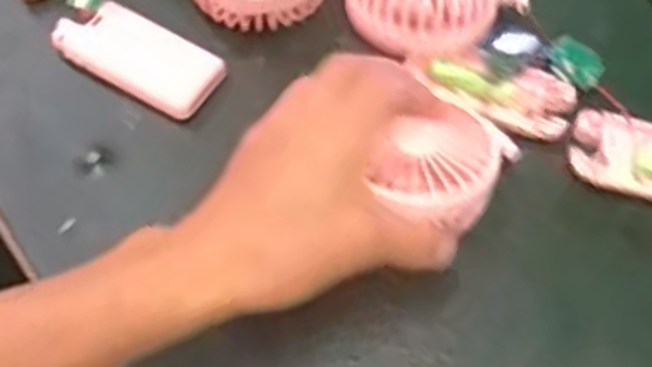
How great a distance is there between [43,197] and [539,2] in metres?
0.311

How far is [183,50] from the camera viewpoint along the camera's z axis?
21.65 inches

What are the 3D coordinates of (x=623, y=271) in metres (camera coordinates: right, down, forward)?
(0.158, 0.047, 0.507)

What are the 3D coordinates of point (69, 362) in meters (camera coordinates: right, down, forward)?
(-0.103, 0.073, 0.403)

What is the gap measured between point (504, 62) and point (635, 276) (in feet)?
0.451

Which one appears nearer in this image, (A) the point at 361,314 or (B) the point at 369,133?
(B) the point at 369,133

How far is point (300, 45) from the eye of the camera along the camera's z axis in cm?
57.7

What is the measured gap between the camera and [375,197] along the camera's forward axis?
1.442 feet

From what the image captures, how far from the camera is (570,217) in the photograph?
519mm

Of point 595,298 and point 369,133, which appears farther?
point 595,298

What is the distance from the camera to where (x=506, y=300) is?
0.498 m

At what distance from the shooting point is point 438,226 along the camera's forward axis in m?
0.461

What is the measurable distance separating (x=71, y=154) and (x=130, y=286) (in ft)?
0.513

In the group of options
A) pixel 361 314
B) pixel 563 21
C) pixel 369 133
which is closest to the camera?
pixel 369 133

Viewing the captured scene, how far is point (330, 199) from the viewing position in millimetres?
428

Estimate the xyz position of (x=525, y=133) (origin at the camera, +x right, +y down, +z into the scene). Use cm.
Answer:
(11.1, -2.8, 53.6)

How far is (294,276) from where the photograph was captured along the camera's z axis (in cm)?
43.0

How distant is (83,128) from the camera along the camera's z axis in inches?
21.48

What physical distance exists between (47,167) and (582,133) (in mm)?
293

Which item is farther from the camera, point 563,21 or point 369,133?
point 563,21

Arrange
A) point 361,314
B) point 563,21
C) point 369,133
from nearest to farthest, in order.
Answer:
point 369,133 < point 361,314 < point 563,21

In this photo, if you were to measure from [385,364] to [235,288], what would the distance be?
0.104 m

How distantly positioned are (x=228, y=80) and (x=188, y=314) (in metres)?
0.189
